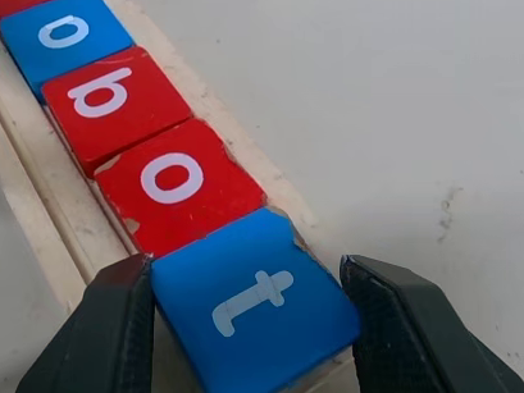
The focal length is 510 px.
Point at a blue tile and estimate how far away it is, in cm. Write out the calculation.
Pixel: (255, 314)
Endpoints: (216, 231), (295, 380)
Size in pixels = √((295 - 216)² + (380 - 231)²) = 169 px
Physical size ≈ 3.4 cm
Depth = focal length × physical size / size in pixels = 510 × 3.4 / 169 = 10.3 cm
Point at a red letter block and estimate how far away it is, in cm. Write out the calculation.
Pixel: (176, 187)
Endpoints: (119, 218), (232, 159)
Size in pixels = √((232 - 119)² + (218 - 159)²) = 127 px
Physical size ≈ 3.0 cm
Depth = focal length × physical size / size in pixels = 510 × 3.0 / 127 = 12.0 cm
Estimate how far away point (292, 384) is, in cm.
9.4
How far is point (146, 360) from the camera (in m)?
0.092
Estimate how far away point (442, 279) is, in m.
0.114
